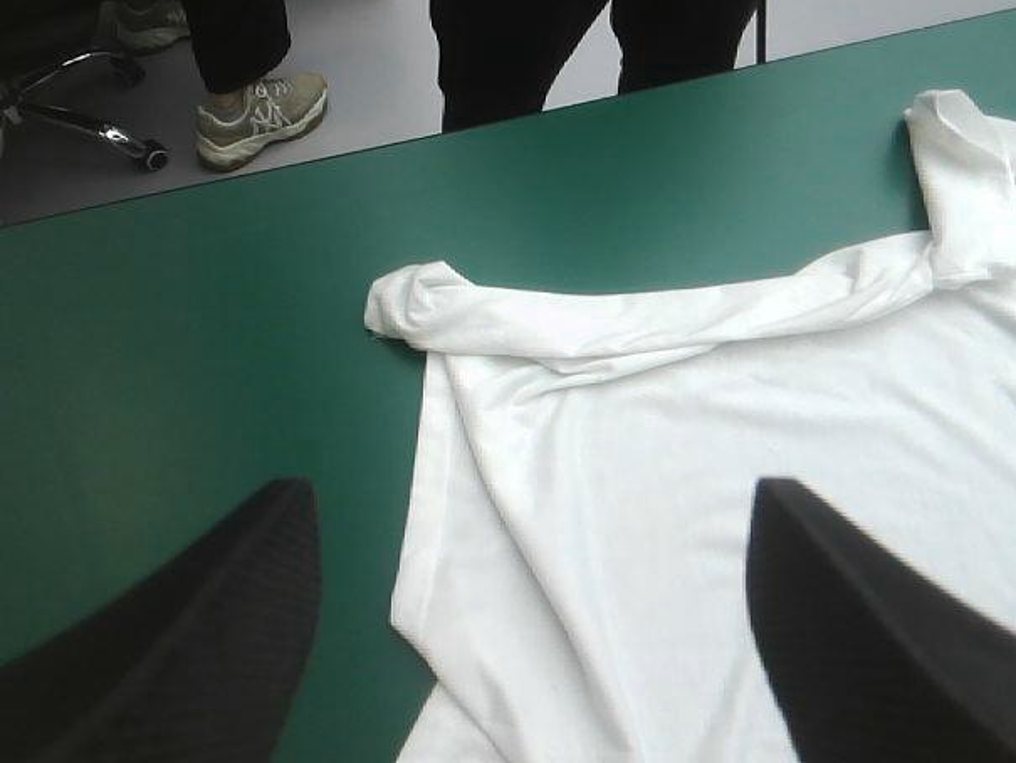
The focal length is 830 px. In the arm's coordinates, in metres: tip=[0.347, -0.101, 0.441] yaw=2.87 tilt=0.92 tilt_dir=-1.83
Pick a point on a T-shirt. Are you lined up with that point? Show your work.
T-shirt: pixel (724, 444)
Spot straight below the gripper: (564, 753)
Gap right in the image ≈ 0.104 m
Gap up in the image ≈ 0.162 m
Image right, in the arm's axes = (cos(yaw), sin(yaw)) = (cos(2.87), sin(2.87)) = (-0.963, 0.268)
Image up, in the arm's axes = (-sin(yaw), cos(yaw)) = (-0.268, -0.963)
Move = gap right · image right + gap up · image up = 0.104 · (-0.963, 0.268) + 0.162 · (-0.268, -0.963) = (-0.144, -0.128) m
New position = tip + move = (0.347, -0.101) + (-0.144, -0.128) = (0.203, -0.229) m
Length of the move = √((-0.144)² + (-0.128)²) = 0.193 m
Lined up (within 0.02 m)? 0.193 ≥ 0.02, so no
